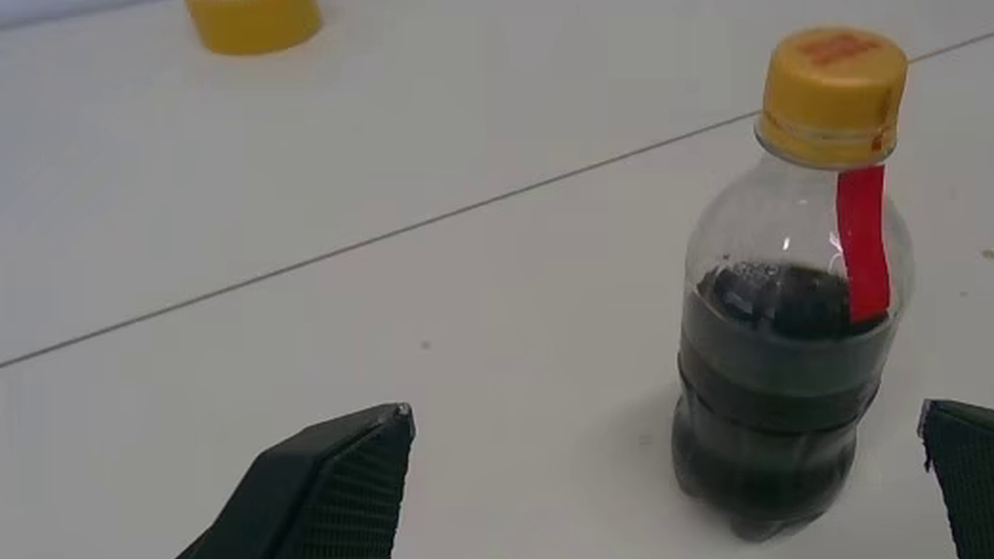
If a waterline drawn on the image rose steadily from its bottom edge, which of the bottle at pixel [796, 258] or the yellow cap at pixel [834, 84] would it reach last?
Answer: the yellow cap
Would the bottle at pixel [796, 258] get closer to the centre if the camera's view shifted left?
Answer: no
